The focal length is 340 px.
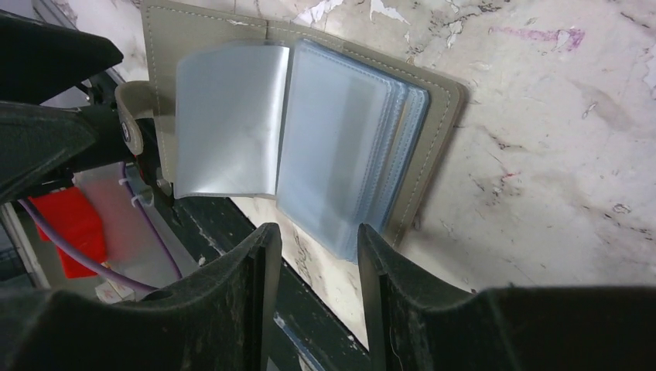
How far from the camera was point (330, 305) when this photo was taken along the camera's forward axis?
0.225m

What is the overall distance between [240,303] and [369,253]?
0.041 m

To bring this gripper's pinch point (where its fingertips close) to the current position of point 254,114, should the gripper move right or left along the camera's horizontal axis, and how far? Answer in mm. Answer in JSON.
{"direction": "left", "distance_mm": 33}

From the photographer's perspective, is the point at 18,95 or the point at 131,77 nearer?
the point at 18,95

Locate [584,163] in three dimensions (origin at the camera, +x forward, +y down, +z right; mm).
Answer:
(105, -8, 80)

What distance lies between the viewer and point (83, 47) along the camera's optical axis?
0.178 meters

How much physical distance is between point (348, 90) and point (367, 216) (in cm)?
5.7

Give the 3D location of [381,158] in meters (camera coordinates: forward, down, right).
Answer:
(0.140, -0.012, 0.022)

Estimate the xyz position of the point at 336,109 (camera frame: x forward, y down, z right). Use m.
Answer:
(0.147, -0.034, 0.003)

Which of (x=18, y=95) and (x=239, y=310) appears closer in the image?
(x=239, y=310)

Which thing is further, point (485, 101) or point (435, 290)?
point (485, 101)

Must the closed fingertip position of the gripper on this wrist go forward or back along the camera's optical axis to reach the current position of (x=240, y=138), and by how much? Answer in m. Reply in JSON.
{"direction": "forward", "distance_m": 0.028}

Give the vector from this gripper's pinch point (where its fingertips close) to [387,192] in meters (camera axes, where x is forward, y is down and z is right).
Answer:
(-0.003, -0.017, 0.030)

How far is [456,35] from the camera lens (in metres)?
0.117

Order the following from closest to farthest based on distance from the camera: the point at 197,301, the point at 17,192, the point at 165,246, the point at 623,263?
the point at 197,301, the point at 623,263, the point at 17,192, the point at 165,246

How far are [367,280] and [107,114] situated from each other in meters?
0.283

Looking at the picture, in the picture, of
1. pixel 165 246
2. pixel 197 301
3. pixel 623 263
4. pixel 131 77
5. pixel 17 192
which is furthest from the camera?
pixel 165 246

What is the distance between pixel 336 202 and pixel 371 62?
0.066m

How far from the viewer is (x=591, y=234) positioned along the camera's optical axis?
110mm

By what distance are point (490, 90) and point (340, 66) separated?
59 millimetres

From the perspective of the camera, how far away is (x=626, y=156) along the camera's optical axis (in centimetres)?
9.7

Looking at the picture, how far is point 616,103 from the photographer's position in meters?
0.095

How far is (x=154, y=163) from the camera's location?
13.18 inches

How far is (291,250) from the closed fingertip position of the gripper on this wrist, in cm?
9.3

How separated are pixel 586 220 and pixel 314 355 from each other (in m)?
0.218

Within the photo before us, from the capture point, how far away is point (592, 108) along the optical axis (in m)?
0.099

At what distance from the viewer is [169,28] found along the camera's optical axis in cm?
15.5
